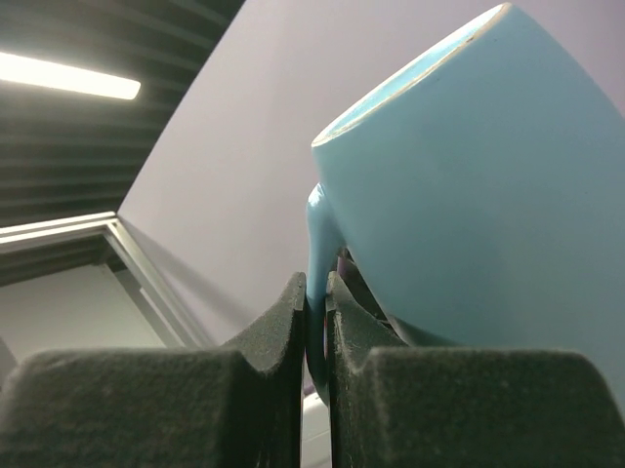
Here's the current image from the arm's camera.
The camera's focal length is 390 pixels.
Is the camera more than 8 inches away from pixel [553, 335]?
A. Yes B. No
=> B.
What's the distance between pixel [276, 196] and pixel [264, 137]?
A. 6.9 inches B. 2.0 inches C. 3.7 inches
=> C.
Looking at this photo, is pixel [100, 242] farther from the camera than pixel [340, 46]?
A. Yes B. No
=> A.
